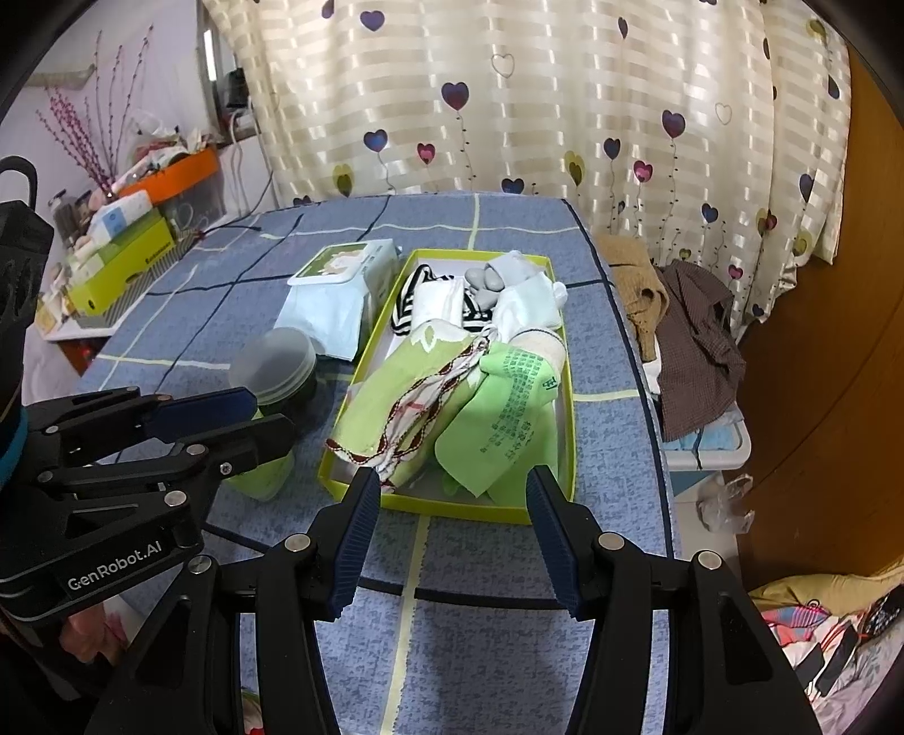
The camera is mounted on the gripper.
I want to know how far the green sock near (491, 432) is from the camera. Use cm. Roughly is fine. 20
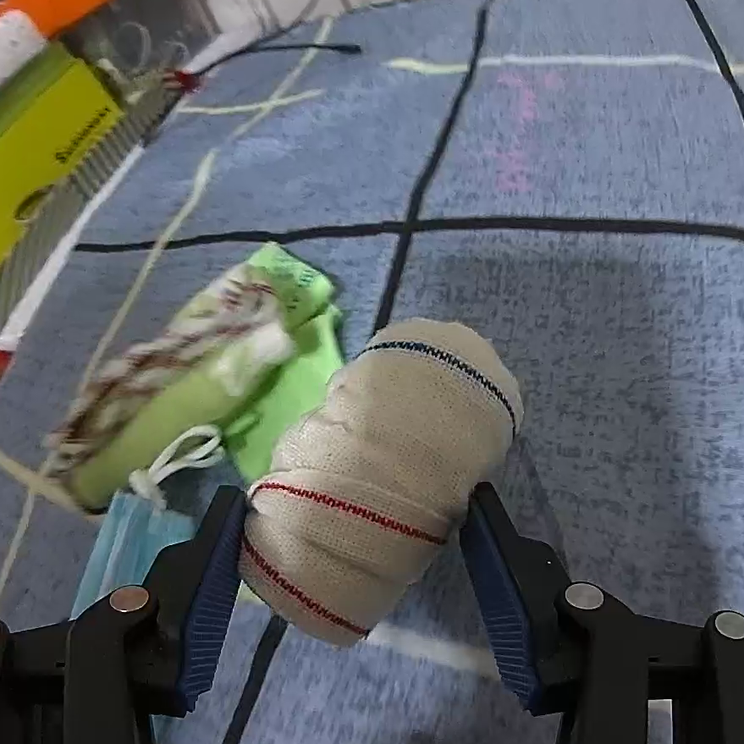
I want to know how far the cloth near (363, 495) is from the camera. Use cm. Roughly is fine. 10
